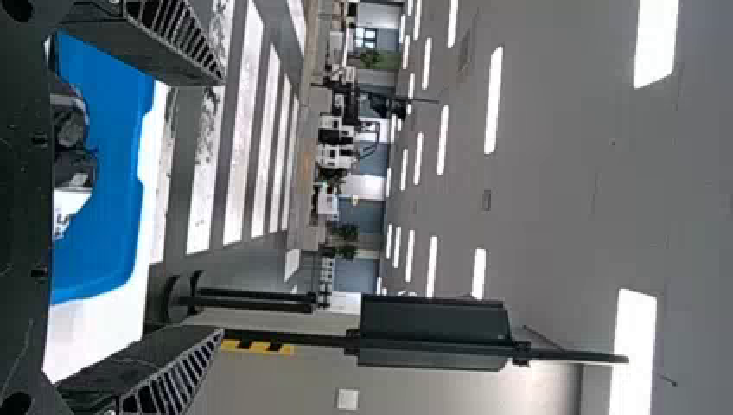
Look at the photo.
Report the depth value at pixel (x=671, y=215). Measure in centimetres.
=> 185 cm.
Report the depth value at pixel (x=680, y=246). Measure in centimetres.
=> 179 cm.
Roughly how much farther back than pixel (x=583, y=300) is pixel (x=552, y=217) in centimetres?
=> 46 cm.
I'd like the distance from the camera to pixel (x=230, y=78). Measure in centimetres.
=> 296 cm.
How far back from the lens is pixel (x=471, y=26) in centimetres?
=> 543 cm.
